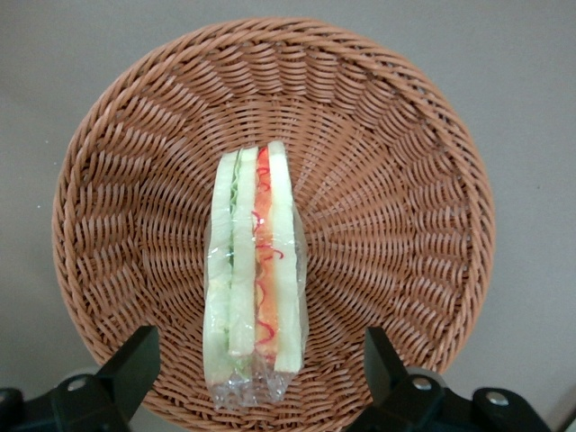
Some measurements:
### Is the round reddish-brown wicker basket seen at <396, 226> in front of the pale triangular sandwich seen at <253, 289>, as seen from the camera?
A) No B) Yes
A)

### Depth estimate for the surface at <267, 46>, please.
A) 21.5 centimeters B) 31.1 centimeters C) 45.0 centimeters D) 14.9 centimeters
A)

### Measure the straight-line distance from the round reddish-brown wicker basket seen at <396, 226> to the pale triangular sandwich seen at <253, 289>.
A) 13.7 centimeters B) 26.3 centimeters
A)

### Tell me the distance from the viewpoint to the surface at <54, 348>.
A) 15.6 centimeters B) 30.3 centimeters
B)

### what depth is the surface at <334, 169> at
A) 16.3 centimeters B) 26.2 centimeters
B)

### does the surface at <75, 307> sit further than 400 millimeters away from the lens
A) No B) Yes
A)

